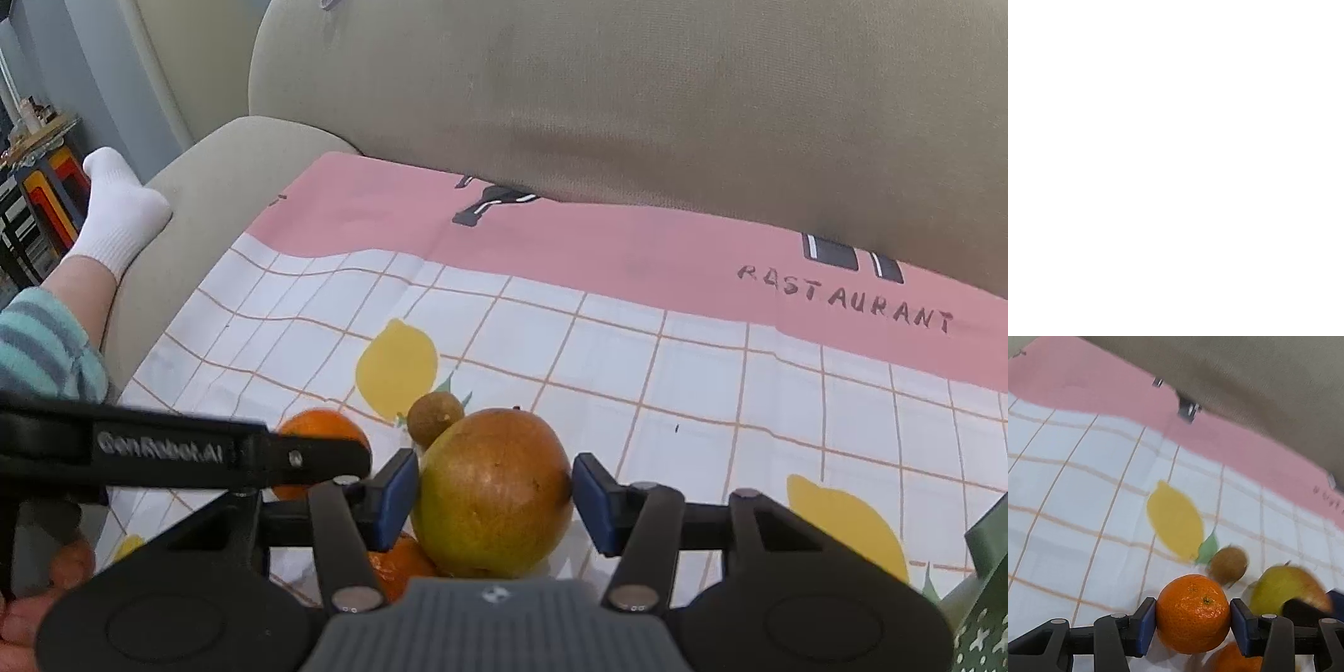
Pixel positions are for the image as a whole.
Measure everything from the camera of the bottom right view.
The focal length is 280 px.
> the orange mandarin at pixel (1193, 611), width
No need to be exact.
The orange mandarin at pixel (1193, 611) is roughly 4 cm across.
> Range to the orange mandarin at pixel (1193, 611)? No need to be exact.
From the lens, the orange mandarin at pixel (1193, 611) is about 13 cm away.
